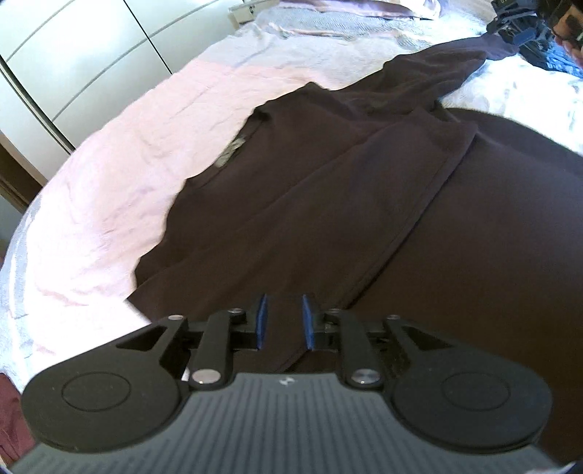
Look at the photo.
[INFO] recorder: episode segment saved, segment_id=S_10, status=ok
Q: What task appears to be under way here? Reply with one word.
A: Folding
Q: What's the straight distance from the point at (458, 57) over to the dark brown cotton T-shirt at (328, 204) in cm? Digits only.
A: 37.9
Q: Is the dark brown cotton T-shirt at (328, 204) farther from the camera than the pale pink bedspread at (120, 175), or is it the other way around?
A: pale pink bedspread
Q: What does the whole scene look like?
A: A dark brown garment lies spread over a bed covered in pale pink and white fabric with some bluish patterning. A black gripper with two blue-tipped fingers is in the foreground, and another dark gripper is at the top right by the far end of the cloth. White panels stand behind the bed at the upper left.
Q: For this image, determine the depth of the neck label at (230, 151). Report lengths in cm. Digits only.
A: 38.4
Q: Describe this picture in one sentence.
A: A dark brown garment is spread out on a pale pink and white bedspread, with a black gripper in the foreground and another gripper holding the cloth at the top right.
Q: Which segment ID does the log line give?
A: S_10
